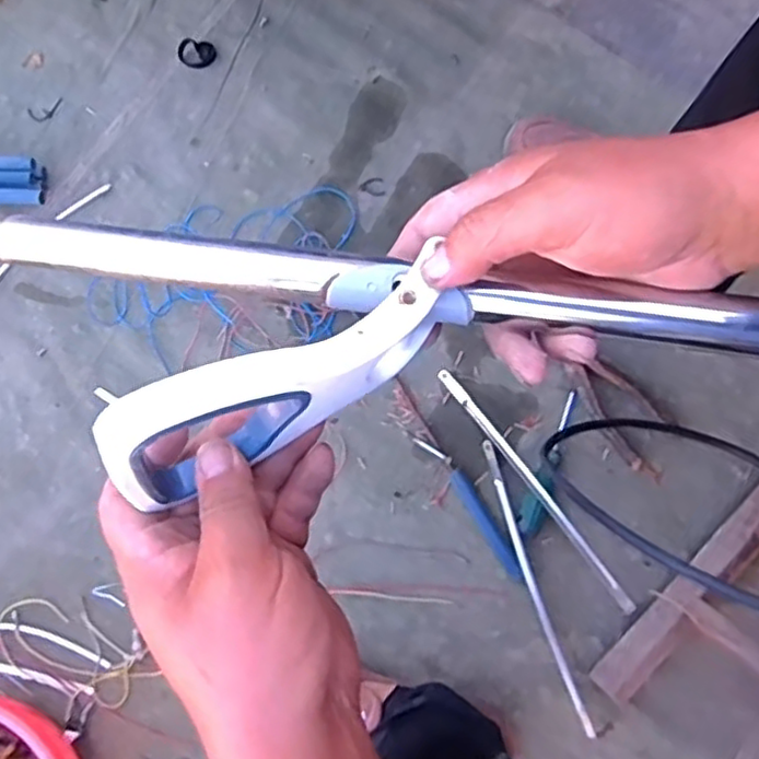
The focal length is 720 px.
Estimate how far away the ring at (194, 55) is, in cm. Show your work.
Opposite edges: (177, 54), (217, 54)
True span ≈ 4.6 cm
Span in the image = 217 − 177 = 40 px
Depth = focal length × true span ÷ span in the image = 720 × 4.6 ÷ 40 = 82.8 cm
